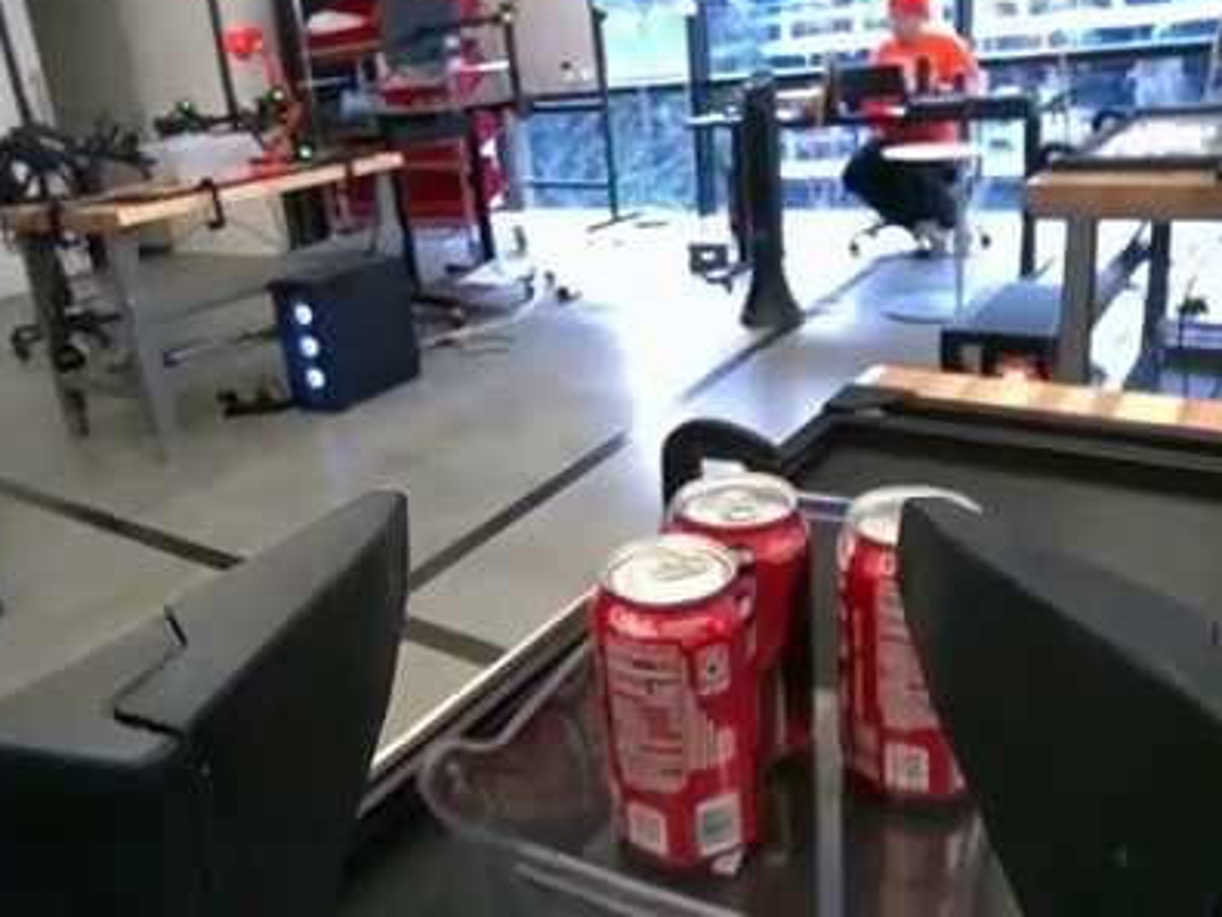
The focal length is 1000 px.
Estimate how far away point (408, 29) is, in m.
4.326
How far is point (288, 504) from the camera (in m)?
2.715
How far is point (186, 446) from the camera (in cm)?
325.5
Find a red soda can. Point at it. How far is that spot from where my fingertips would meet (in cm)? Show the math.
Where the fingertips would meet: at (661, 545), depth ≈ 11.0 cm
Red soda can: at (739, 510), depth ≈ 44.0 cm
Ahead = object depth - fingertip depth = 44.0 - 11.0 = 33.0 cm
Right of the fingertips ≈ 6.5 cm
Down from the fingertips ≈ 4.3 cm
Distance = sqrt(ahead^2 + right^2 + down^2) = sqrt(33.0^2 + 6.5^2 + 4.3^2) = 33.9 cm
